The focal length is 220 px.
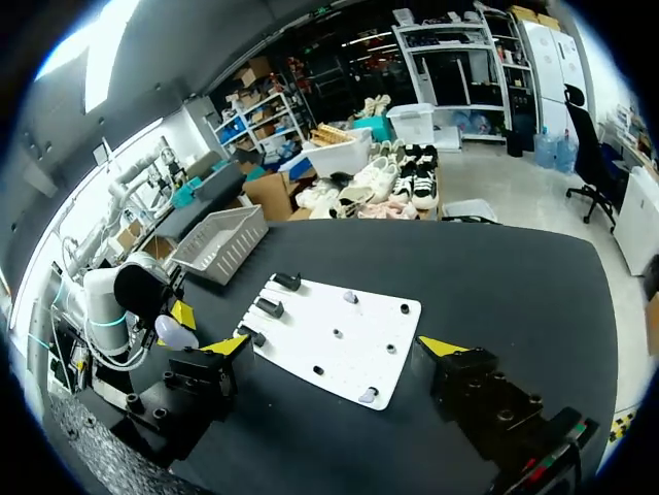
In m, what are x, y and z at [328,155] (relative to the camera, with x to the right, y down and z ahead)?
(-0.030, -0.615, 1.186)

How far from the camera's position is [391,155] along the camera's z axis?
1.114 m

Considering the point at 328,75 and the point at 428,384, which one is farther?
the point at 328,75

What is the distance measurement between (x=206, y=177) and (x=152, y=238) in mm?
1353

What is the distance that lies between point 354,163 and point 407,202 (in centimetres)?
49.0

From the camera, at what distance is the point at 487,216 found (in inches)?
49.64

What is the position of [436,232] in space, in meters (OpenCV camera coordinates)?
(0.193, -0.050, 0.378)

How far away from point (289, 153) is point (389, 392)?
12.045 ft

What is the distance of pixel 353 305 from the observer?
12.75 inches

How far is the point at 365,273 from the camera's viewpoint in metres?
0.372

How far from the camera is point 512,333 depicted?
202mm

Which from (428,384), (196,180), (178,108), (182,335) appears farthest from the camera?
(178,108)

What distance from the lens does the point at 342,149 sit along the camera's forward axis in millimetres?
1115

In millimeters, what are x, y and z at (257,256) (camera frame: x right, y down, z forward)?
(-197, -7, 538)

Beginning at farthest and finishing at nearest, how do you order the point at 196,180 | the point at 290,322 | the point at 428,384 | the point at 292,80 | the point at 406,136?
the point at 292,80 > the point at 196,180 > the point at 406,136 > the point at 290,322 > the point at 428,384

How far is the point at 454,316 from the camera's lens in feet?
0.849

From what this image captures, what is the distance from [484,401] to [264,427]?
308 mm

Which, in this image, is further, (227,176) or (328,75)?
(328,75)

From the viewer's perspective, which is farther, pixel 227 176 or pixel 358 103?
pixel 358 103

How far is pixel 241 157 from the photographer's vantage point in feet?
12.240

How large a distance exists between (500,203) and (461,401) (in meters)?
1.941

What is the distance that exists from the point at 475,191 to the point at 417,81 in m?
1.775

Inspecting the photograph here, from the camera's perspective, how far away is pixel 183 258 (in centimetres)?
66.1
